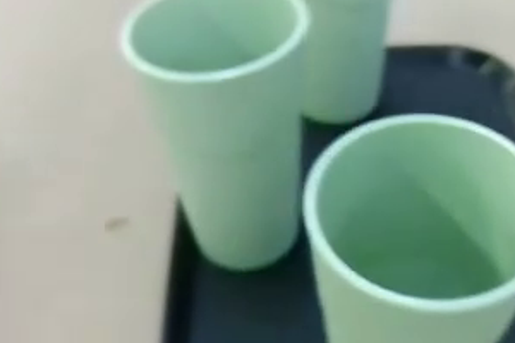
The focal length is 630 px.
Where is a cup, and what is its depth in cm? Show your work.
Pixel: (210, 45)
Endpoints: (152, 119), (301, 126)
Size in pixels = √((301 − 152)² + (126 − 119)²) = 149 px
Actual size ≈ 7.5 cm
Distance from the camera = focal length × actual size / size in pixels = 630 × 7.5 / 149 = 31.7 cm
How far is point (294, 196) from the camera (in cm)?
36.2
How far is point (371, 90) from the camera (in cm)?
45.3
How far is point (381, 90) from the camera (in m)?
0.49
